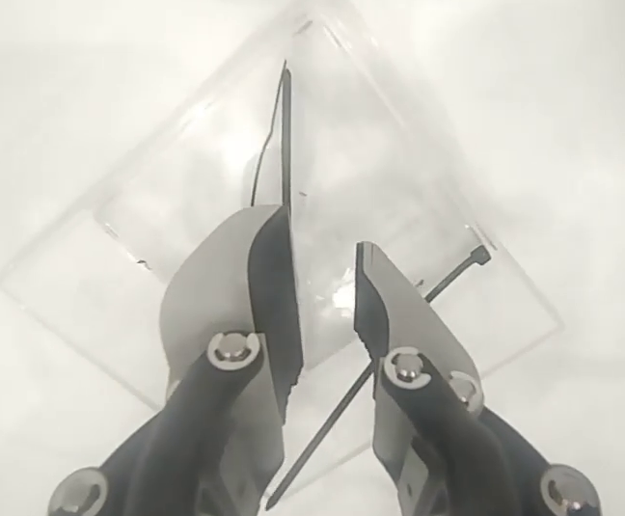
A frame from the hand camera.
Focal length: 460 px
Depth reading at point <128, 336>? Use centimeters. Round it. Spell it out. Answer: Sixteen centimetres
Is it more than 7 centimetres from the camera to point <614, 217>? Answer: Yep
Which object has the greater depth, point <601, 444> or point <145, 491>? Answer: Point <601, 444>
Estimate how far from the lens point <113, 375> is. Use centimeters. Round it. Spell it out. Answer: Seventeen centimetres
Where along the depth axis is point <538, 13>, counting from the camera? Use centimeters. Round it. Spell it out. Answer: Twelve centimetres
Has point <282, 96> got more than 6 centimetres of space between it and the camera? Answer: Yep
